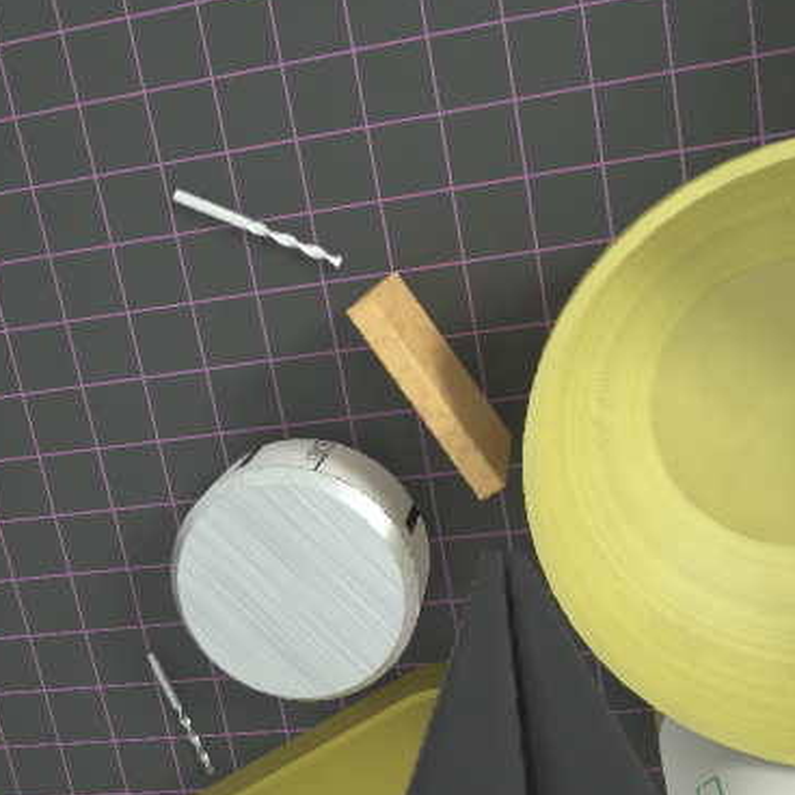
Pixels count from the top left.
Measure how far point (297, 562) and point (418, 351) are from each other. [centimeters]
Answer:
Approx. 8 centimeters.
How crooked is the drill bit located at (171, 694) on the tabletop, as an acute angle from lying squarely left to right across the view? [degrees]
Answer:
Approx. 66 deg.
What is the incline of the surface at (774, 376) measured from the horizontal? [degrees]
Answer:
Approx. 0 deg.
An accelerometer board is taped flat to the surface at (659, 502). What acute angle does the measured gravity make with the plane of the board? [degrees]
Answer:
Approx. 58 deg.
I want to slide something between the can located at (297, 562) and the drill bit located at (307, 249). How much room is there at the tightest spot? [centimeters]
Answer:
Approx. 6 centimeters.
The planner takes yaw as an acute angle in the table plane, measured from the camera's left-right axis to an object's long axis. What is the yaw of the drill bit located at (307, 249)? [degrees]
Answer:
Approx. 21 deg.
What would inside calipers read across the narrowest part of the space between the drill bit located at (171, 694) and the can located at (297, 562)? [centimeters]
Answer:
Approx. 4 centimeters.
